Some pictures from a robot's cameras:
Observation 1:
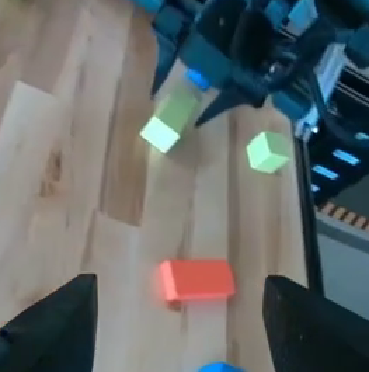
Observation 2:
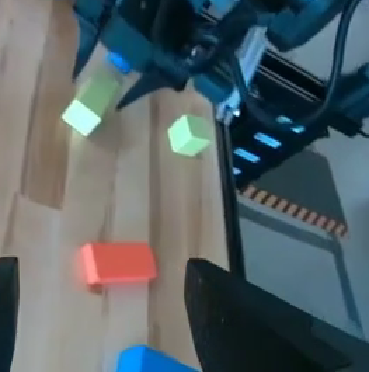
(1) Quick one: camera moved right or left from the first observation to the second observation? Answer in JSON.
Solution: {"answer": "right"}
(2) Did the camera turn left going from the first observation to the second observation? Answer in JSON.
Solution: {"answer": "no"}
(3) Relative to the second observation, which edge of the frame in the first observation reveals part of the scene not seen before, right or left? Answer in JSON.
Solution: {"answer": "left"}
